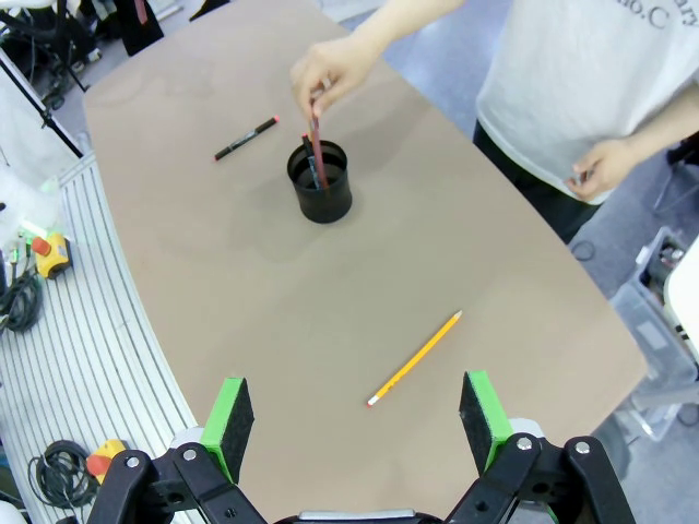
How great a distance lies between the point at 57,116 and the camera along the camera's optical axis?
2.087 metres

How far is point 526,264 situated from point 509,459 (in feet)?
1.703

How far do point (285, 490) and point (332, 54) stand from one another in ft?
1.870

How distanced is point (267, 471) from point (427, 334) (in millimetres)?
288

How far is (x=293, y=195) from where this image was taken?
619 mm

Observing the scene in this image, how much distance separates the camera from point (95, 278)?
0.749 metres

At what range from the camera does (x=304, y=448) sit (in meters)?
0.488

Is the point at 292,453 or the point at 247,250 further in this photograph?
the point at 247,250

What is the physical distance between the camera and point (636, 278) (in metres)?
1.265

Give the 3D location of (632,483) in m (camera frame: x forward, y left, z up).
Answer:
(1.158, -1.164, -0.867)

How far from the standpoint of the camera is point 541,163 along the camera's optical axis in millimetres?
687

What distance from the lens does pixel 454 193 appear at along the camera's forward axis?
59.9cm

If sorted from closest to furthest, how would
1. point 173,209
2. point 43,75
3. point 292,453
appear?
point 292,453
point 173,209
point 43,75

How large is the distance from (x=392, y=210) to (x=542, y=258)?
0.242 metres

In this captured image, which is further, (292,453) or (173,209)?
(173,209)

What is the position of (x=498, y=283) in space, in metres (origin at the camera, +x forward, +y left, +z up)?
(0.545, -0.215, -0.016)

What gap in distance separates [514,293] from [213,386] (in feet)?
1.480

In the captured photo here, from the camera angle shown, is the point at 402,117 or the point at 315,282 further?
the point at 402,117

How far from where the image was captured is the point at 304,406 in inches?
19.99

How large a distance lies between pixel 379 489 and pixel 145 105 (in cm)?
84.9

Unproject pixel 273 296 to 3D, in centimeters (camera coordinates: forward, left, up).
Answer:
(56.4, 11.0, -3.5)

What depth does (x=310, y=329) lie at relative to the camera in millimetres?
543

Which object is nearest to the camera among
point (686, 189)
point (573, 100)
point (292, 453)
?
point (292, 453)
